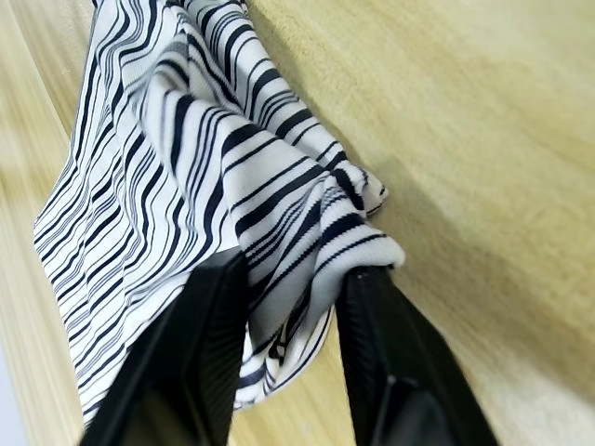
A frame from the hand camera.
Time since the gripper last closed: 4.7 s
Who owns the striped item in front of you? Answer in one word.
Unknown
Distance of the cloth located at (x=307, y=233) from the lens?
That's 8.5 cm.
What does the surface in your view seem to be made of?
It seems to be made of light-coloured wood or a wood-look material.
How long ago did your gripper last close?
My gripper last closed 4.7 seconds ago.
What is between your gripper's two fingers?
Part of a black and white striped cloth is between my gripper's fingers.
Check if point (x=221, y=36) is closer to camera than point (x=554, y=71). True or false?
false
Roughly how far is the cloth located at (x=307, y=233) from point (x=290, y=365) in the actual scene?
Looks like 5.0 cm.
